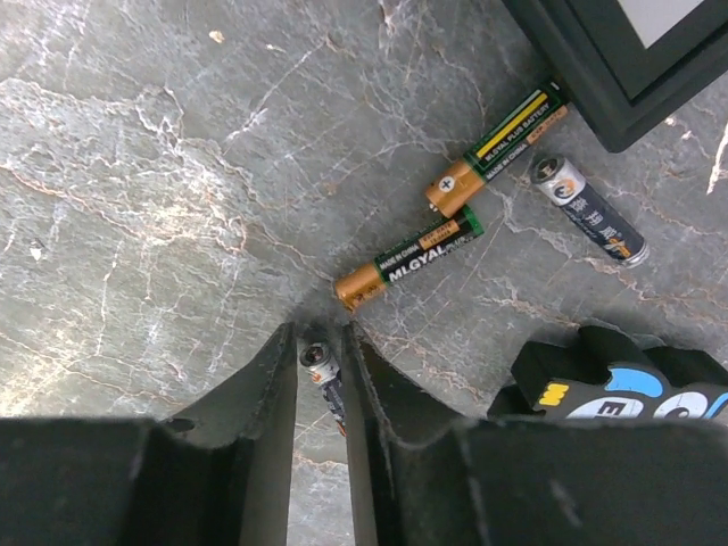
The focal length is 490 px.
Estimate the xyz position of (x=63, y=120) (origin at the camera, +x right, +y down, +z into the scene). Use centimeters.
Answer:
(-7.1, -3.6, 11.0)

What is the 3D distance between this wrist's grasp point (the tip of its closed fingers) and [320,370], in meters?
0.015

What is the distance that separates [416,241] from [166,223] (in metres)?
0.067

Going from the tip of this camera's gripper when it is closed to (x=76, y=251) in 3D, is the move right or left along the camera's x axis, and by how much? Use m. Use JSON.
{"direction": "left", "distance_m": 0.064}

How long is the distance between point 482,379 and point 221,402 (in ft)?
0.368

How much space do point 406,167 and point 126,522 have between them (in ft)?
0.365

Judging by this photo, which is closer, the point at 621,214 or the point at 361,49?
the point at 361,49

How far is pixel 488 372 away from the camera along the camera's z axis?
172 millimetres

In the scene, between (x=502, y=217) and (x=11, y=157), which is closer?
(x=11, y=157)

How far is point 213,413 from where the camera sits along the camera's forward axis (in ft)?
0.255

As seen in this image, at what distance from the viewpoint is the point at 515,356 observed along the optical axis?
0.169m

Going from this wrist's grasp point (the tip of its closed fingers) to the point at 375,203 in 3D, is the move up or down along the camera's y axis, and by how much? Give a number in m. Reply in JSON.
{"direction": "up", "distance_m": 0.036}

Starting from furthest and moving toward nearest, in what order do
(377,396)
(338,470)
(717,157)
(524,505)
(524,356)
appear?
(338,470), (524,356), (717,157), (377,396), (524,505)

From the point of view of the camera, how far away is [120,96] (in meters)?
0.109

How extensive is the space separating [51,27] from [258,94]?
46 millimetres

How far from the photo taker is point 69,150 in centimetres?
11.3

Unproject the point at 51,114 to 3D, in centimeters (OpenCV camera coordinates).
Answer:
(-7.3, -3.7, 10.9)

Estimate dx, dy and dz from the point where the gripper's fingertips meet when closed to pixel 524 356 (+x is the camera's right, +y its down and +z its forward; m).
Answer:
(0.066, 0.010, 0.017)

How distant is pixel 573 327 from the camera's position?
0.544ft

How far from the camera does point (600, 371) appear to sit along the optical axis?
0.157 m

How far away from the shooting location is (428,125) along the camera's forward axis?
0.124 m

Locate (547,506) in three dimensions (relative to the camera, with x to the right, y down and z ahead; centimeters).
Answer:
(1.1, 1.5, 3.1)

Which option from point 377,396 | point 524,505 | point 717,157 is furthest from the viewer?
point 717,157

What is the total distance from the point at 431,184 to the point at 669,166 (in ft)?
0.218

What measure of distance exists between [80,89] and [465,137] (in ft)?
0.304

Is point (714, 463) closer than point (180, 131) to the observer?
Yes

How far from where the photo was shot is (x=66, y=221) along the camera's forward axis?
122 mm
